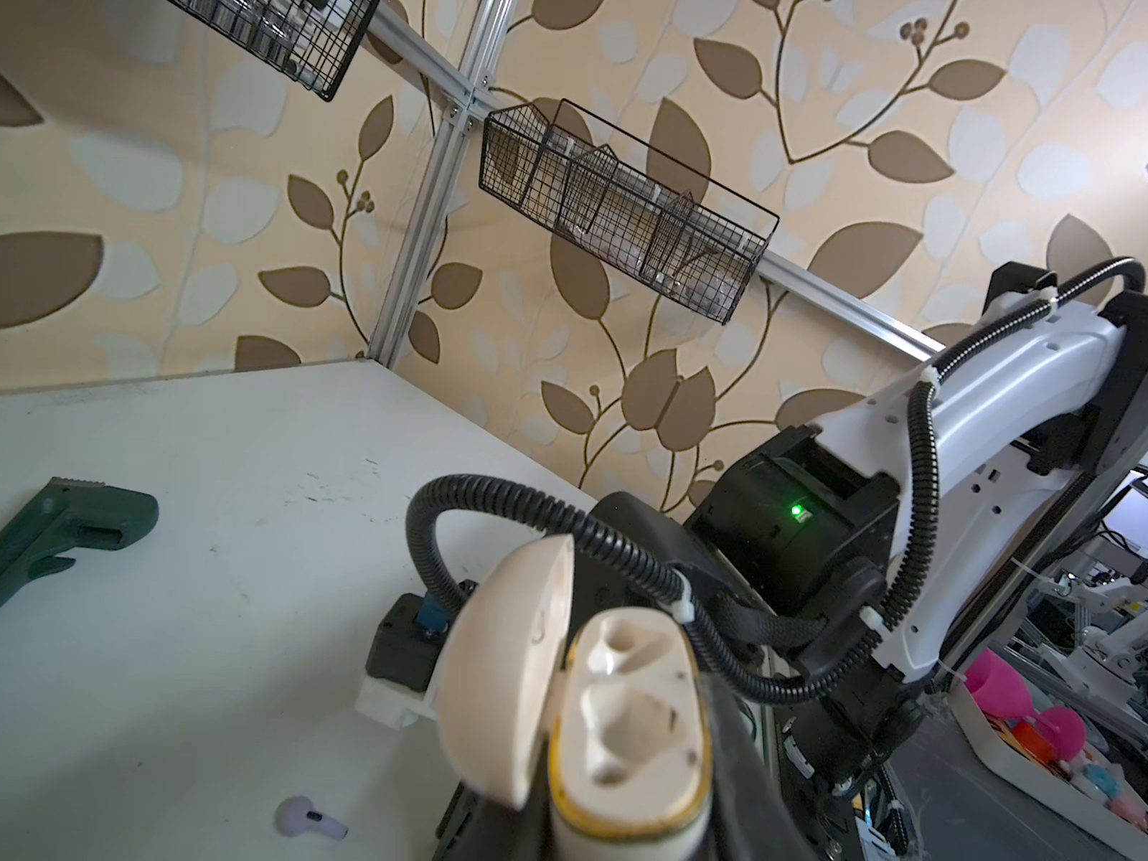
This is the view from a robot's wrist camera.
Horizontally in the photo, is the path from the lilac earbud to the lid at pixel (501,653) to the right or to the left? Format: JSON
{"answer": "right"}
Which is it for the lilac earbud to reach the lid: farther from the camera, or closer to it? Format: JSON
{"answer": "closer"}
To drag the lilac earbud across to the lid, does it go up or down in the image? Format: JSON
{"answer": "up"}
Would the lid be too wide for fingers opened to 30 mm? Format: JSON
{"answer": false}
